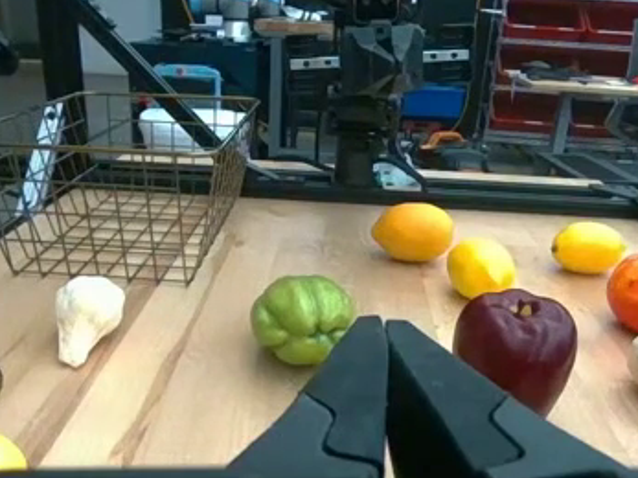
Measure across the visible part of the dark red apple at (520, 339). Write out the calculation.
Real size ~ 6.7 cm
Edge pixels: (468, 304), (569, 372)
Size in pixels = sqrt((569 - 468)**2 + (372 - 304)**2) = 122 px
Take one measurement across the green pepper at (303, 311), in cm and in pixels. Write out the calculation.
Real size ~ 6.1 cm
Edge pixels: (273, 352), (327, 280)
Size in pixels = sqrt((327 - 273)**2 + (352 - 280)**2) = 90 px
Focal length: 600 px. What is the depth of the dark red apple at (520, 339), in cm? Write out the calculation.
Depth = focal length * real size / size in pixels = 600 * 6.7 / 122 = 33.0 cm
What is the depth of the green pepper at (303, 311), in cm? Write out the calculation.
Depth = focal length * real size / size in pixels = 600 * 6.1 / 90 = 40.7 cm
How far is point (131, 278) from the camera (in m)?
0.526
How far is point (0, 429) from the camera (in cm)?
33.9
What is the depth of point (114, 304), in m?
0.430
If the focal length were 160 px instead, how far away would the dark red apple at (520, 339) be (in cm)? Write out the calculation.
Depth = focal length * real size / size in pixels = 160 * 6.7 / 122 = 8.8 cm
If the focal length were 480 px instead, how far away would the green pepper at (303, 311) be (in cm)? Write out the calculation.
Depth = focal length * real size / size in pixels = 480 * 6.1 / 90 = 32.5 cm
